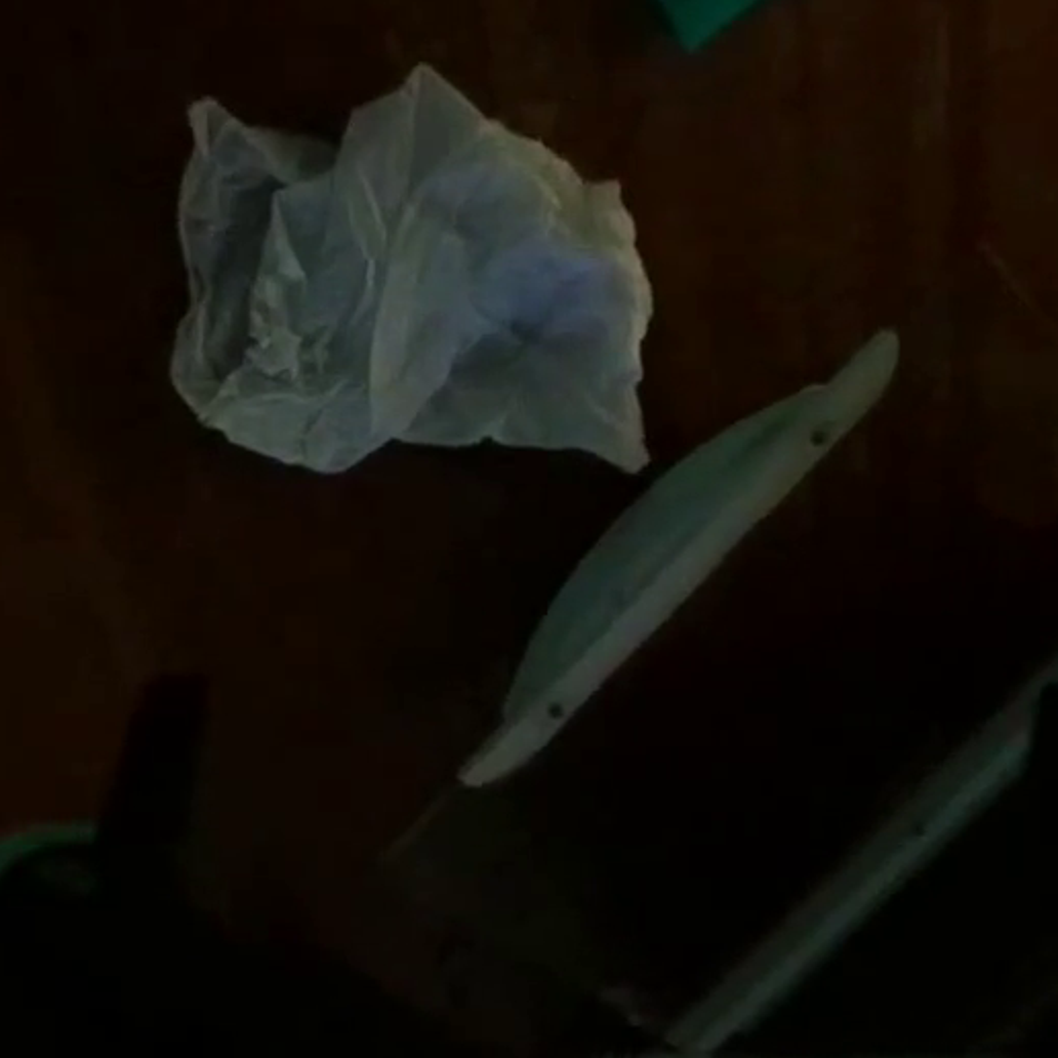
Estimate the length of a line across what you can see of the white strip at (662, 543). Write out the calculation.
Physical size ≈ 3.4 cm
Edge pixels: (626, 508), (701, 581)
Size in the image = √((701 - 626)² + (581 - 508)²) = 105 px
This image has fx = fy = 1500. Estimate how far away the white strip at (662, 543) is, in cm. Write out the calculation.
Depth = focal length × physical size / size in the image = 1500 × 3.4 / 105 = 48.6 cm
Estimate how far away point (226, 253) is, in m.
0.433
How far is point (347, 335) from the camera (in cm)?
44.4
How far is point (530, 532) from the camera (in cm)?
50.9
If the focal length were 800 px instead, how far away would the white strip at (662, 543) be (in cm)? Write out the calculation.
Depth = focal length × physical size / size in the image = 800 × 3.4 / 105 = 25.9 cm
